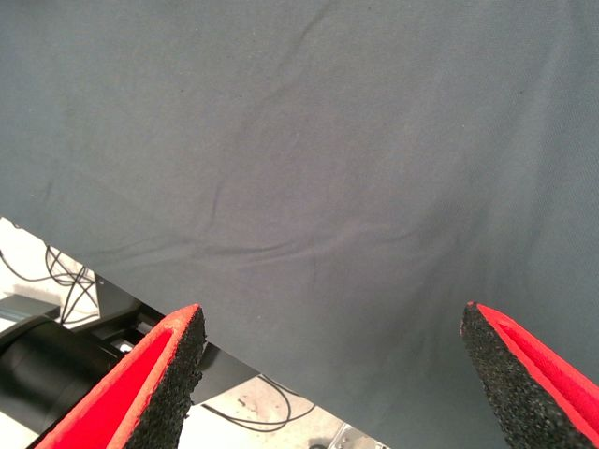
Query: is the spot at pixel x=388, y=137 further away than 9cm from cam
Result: Yes
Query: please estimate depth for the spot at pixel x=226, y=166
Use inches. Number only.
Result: 9.0
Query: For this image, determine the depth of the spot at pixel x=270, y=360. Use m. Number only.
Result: 0.250
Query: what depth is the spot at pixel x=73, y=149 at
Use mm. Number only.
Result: 243
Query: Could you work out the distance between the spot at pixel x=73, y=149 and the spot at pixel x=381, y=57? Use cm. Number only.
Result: 20.9
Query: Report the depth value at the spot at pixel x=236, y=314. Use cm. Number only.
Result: 24.8
